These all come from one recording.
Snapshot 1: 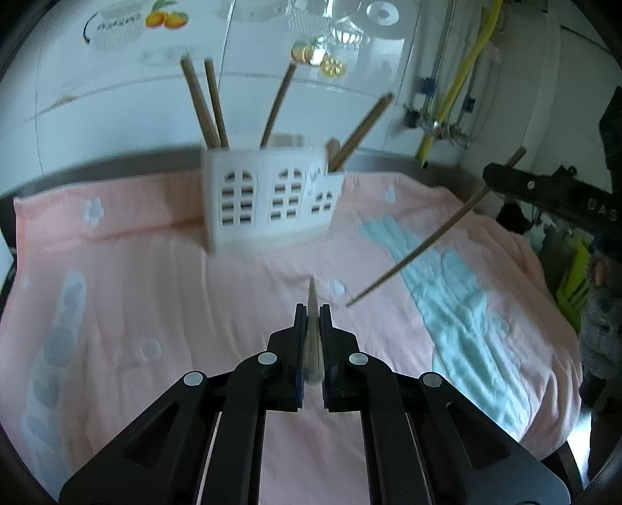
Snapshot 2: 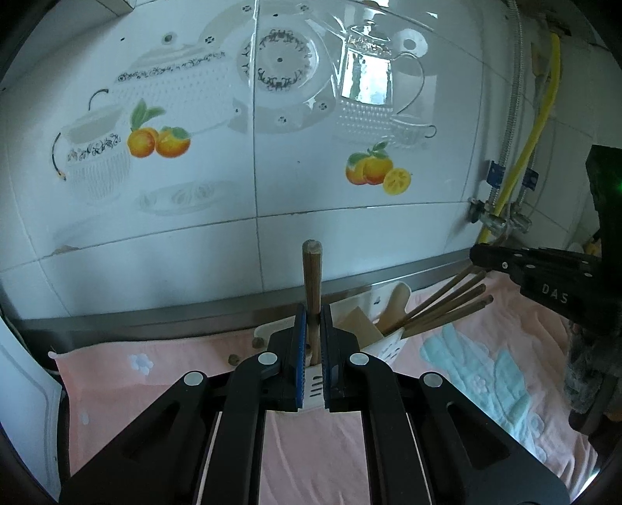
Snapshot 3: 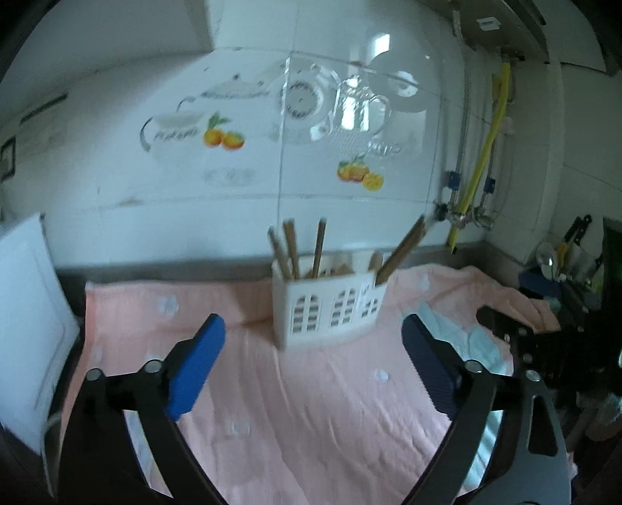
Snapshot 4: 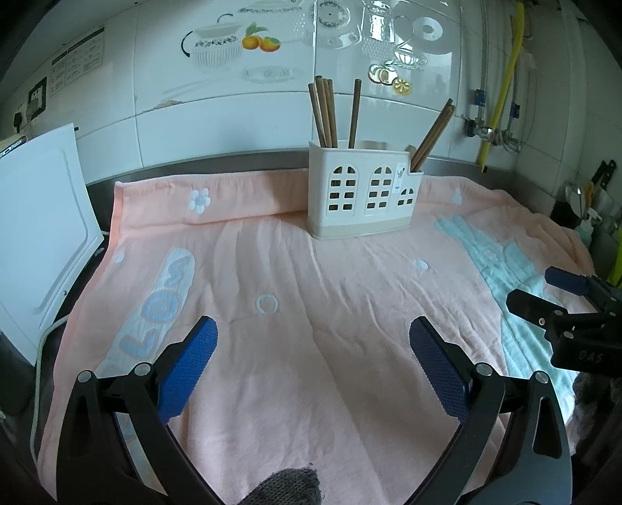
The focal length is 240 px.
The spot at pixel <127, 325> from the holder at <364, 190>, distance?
Somewhere around 14.8 in.
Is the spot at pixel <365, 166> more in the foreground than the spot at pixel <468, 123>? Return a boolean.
true
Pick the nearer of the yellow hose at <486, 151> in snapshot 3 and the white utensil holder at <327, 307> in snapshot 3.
The white utensil holder, it seems.
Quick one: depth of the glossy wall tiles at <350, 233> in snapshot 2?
Around 12.2 in.
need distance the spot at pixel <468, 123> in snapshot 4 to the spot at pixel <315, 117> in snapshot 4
Around 16.9 in.
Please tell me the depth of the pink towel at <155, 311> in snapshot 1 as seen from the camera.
The depth is 8.4 in.
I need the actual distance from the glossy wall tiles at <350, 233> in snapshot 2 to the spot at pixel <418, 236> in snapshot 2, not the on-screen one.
That's roughly 5.1 in.
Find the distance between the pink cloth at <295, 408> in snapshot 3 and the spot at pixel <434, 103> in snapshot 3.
That's roughly 24.2 in.
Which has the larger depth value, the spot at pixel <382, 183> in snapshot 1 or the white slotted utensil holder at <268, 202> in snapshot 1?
Probably the spot at pixel <382, 183> in snapshot 1.
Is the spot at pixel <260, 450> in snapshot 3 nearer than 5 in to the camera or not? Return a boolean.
false
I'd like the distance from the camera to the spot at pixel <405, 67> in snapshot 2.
Somewhere near 7.9 in.
